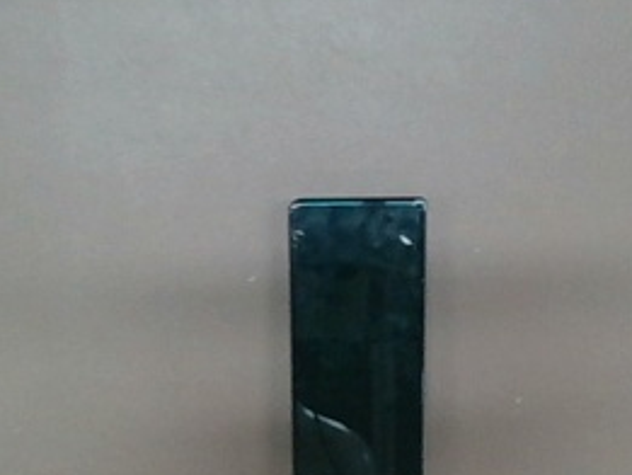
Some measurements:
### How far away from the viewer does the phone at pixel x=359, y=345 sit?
~19.9 inches

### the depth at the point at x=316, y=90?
~19.6 inches

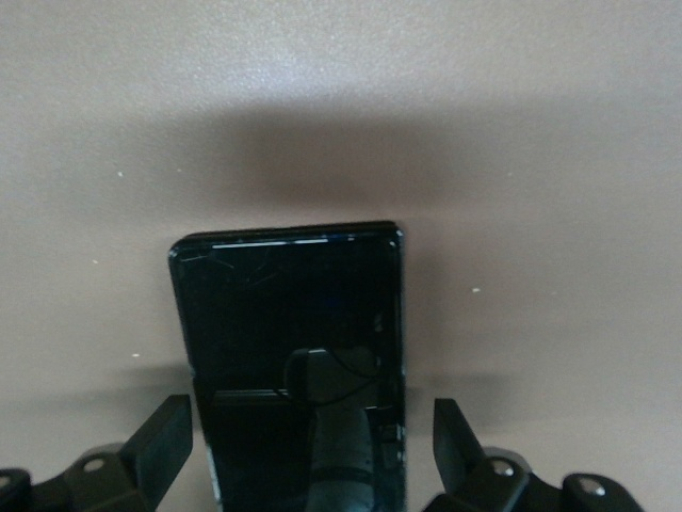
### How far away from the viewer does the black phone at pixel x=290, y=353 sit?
~5.3 inches

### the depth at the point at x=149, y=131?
~4.8 inches

